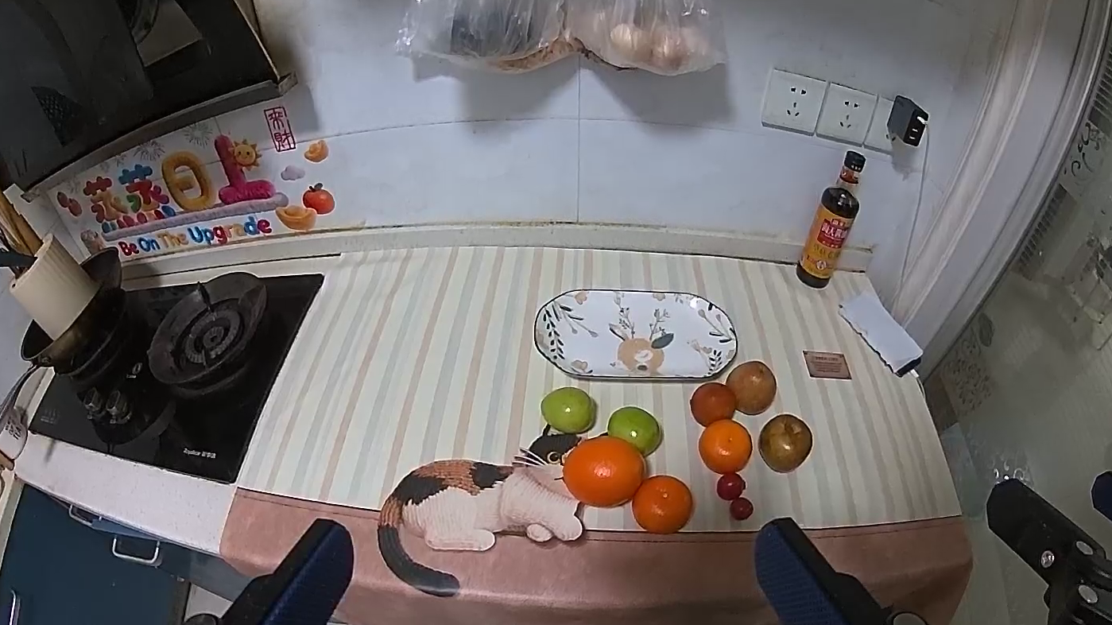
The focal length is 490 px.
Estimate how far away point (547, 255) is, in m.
0.78
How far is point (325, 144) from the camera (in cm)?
64.1
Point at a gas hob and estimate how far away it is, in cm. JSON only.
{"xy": [183, 347], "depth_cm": 64.9}
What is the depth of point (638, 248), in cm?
78.2
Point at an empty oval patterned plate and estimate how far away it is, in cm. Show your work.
Location: (635, 335)
Opposite edges: (531, 332), (737, 339)
Span in pixels = √((737 − 531)² + (339 − 332)²) = 206 px
True span ≈ 28.1 cm
Depth = focal length × true span ÷ span in pixels = 490 × 28.1 ÷ 206 = 66.8 cm
